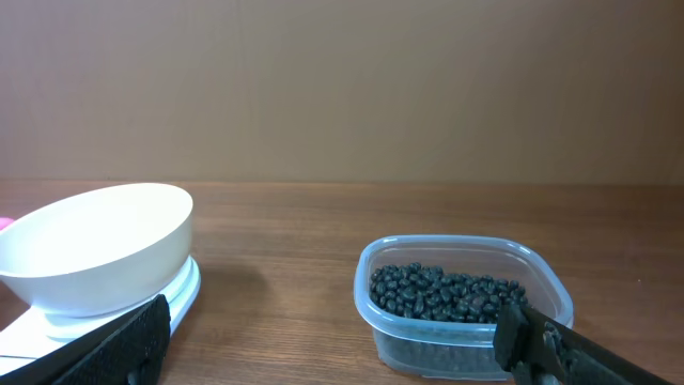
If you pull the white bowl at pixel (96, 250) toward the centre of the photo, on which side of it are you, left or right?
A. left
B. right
B. right
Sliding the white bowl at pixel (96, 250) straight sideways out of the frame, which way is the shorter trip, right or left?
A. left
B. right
A. left
